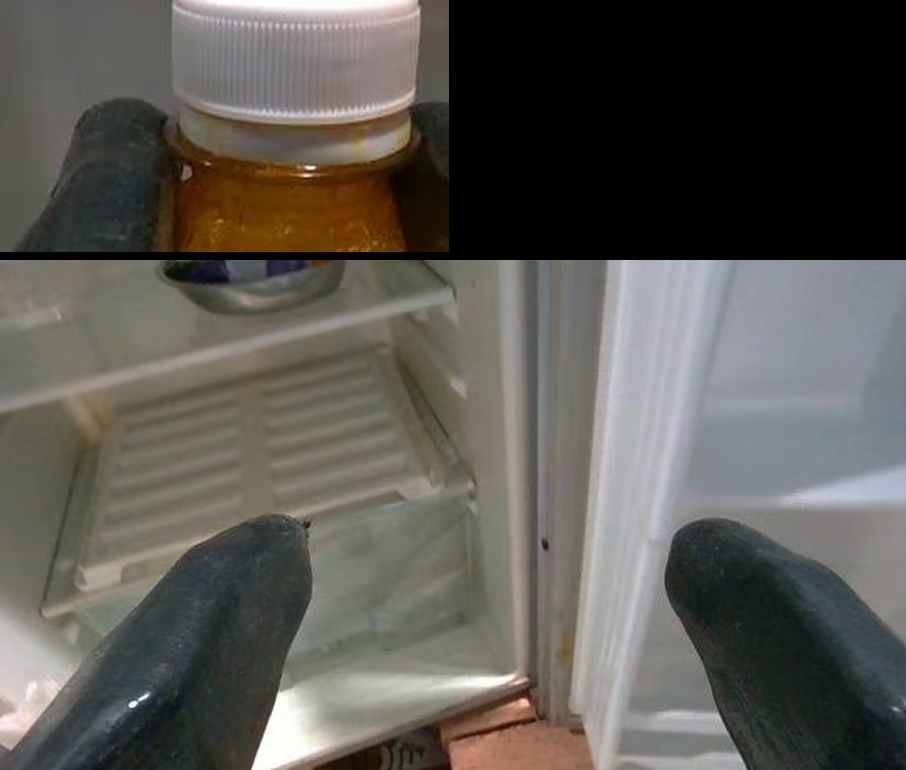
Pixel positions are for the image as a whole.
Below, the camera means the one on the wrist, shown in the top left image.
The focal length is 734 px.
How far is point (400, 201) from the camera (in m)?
0.087
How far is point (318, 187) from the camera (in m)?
0.078
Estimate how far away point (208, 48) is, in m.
0.075
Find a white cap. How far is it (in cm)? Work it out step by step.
Location: (292, 44)
Edges: (172, 44), (419, 44)
Size in the image = 419 - 172 = 247 px
Physical size ≈ 2.6 cm
Depth = focal length * physical size / size in the image = 734 * 2.6 / 247 = 7.7 cm
